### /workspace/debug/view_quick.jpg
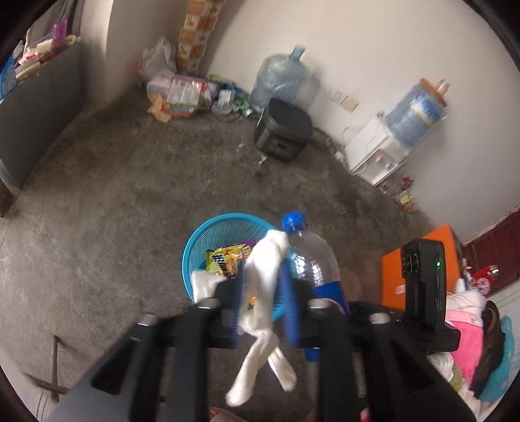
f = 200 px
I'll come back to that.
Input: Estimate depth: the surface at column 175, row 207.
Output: ~63.9 cm.
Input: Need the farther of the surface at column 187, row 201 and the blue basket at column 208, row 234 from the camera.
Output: The surface at column 187, row 201.
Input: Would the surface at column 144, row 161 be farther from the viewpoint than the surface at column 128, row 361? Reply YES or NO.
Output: YES.
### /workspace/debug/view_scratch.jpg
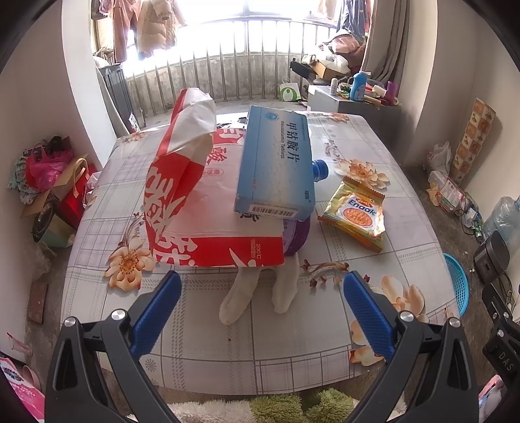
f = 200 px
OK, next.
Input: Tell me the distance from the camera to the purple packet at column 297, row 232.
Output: ~20.7 cm.
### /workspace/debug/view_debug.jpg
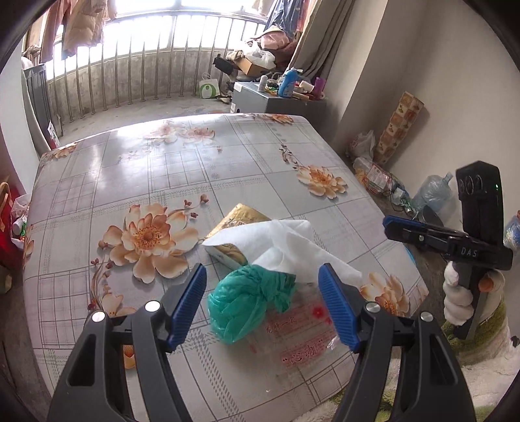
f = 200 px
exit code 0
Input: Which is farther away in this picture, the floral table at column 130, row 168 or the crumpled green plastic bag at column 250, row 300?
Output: The floral table.
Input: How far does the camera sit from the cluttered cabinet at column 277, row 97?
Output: ~96.3 cm.
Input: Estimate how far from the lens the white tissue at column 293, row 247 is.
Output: ~18.8 cm.
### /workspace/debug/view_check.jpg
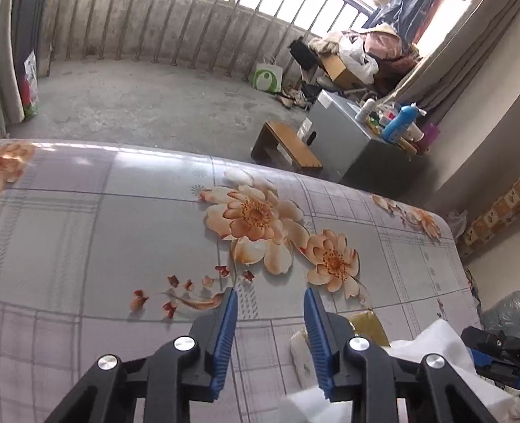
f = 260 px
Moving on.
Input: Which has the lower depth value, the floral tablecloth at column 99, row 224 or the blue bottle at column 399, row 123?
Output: The floral tablecloth.
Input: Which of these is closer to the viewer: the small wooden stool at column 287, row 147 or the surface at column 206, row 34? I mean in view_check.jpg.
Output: The small wooden stool at column 287, row 147.
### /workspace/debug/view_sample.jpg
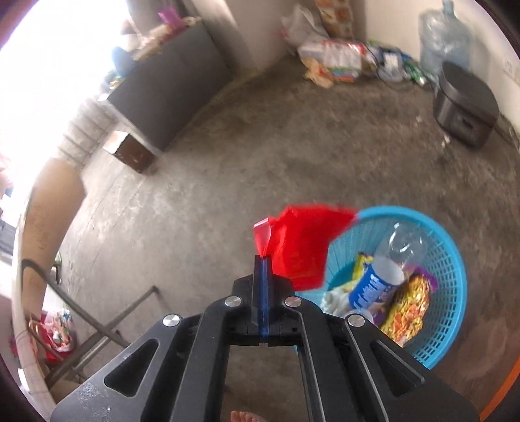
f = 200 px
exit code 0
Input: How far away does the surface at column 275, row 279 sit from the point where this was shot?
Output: ~9.6 cm.
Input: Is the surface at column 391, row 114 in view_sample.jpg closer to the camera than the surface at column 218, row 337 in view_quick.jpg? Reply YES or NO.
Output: NO.
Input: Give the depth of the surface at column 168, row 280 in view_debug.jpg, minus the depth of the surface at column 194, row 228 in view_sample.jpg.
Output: -37.0 cm.
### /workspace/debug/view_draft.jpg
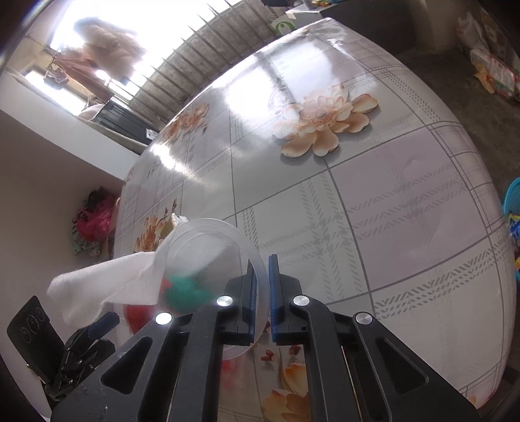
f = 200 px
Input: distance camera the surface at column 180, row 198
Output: ~27.4 cm.
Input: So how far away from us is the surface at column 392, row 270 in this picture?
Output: ~10.6 cm.
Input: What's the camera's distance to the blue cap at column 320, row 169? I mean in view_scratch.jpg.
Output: ~27.2 cm.
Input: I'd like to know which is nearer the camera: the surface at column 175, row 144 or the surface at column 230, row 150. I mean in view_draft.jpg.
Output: The surface at column 230, row 150.
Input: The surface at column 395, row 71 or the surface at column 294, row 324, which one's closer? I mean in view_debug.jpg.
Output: The surface at column 294, row 324.
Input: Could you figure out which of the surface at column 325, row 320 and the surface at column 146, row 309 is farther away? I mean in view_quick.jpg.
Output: The surface at column 146, row 309.
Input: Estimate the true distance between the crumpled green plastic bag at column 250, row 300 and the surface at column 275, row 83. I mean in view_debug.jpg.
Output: ~131.8 cm.
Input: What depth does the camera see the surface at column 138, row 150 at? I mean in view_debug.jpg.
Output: ~33.0 cm.
